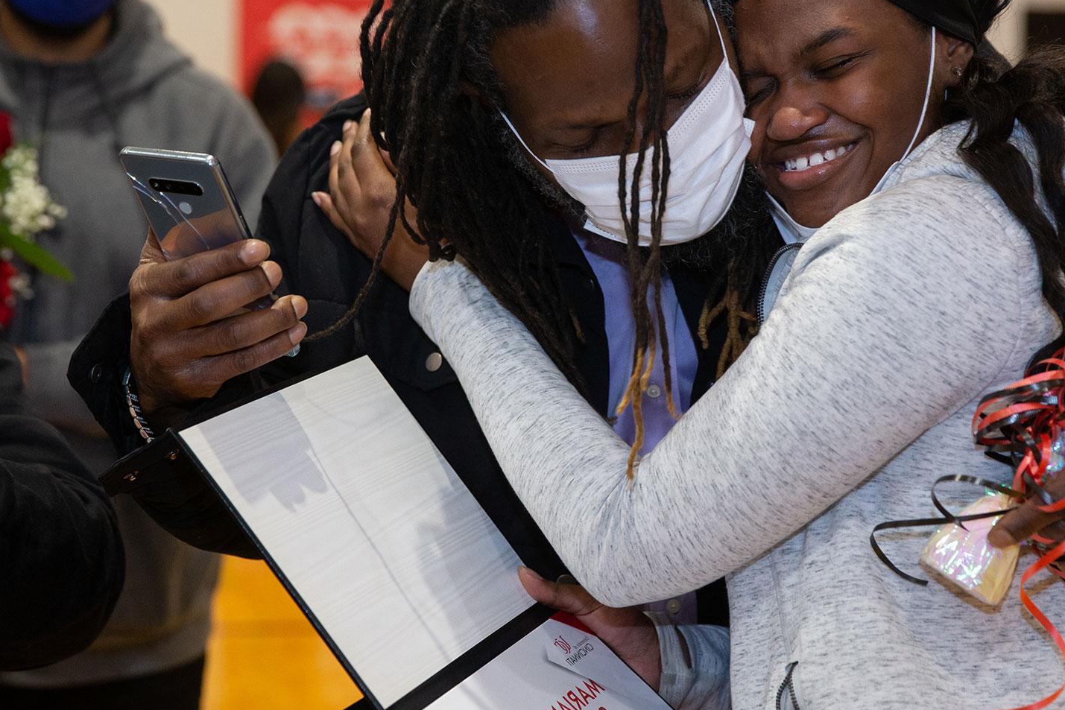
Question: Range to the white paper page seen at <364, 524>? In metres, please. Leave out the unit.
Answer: 1.283

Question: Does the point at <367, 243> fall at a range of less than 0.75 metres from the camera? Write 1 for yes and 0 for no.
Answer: 0

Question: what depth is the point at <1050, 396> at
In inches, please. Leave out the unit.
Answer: 45.5

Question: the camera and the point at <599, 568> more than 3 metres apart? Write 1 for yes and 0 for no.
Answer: 0

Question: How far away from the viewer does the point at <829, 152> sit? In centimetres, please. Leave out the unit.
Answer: 133.7

